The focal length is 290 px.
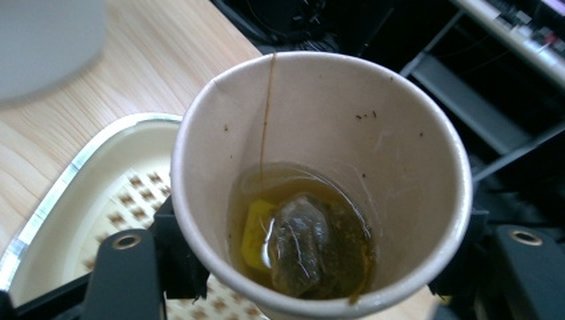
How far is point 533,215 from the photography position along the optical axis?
1.699 meters

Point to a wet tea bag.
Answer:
(299, 247)

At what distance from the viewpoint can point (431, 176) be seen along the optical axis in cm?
7.2

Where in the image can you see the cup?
[320,187]

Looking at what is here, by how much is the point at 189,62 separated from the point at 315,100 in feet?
1.210

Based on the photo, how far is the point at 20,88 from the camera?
26.6 centimetres

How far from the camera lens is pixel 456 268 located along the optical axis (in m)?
0.070

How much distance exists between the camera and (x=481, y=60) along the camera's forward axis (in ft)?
5.274

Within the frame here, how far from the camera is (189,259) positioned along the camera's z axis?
0.070 metres

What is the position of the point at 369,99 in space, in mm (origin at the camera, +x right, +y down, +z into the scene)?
(25, -18, 84)

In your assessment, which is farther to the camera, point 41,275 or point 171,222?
point 41,275

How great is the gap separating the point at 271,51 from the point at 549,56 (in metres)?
1.310

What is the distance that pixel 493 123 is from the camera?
163.3 cm

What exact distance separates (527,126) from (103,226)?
2069mm

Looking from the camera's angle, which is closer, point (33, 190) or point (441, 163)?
point (441, 163)

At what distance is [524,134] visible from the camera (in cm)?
158.4

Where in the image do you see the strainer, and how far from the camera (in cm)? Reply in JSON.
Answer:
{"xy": [113, 200], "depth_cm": 15.8}

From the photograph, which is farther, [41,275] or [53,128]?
[53,128]

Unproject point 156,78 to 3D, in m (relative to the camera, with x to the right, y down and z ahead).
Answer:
(-0.159, -0.104, 0.366)

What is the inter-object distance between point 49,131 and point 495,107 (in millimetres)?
2000
